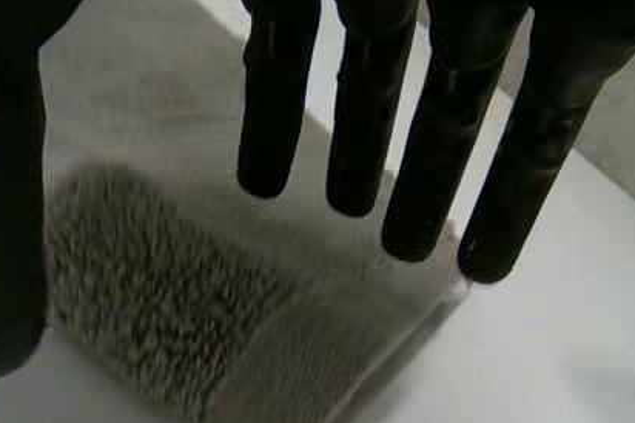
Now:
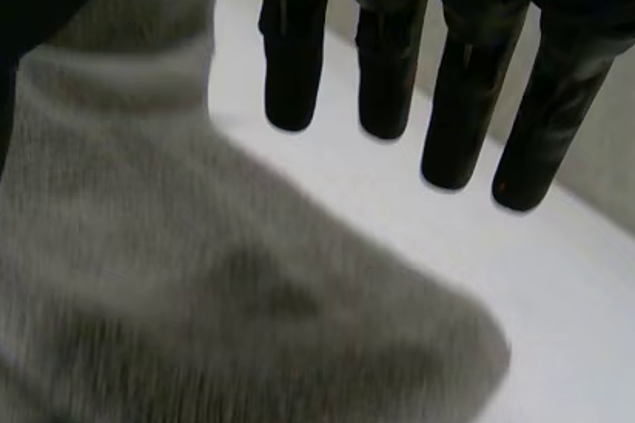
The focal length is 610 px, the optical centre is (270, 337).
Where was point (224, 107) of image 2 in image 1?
out of view
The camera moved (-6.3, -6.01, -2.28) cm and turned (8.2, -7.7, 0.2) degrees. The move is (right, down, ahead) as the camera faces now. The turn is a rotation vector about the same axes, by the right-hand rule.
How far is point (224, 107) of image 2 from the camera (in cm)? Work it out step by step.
Match in image 1: out of view, so can't triangulate
Depth by eye ≈ 41.9 cm
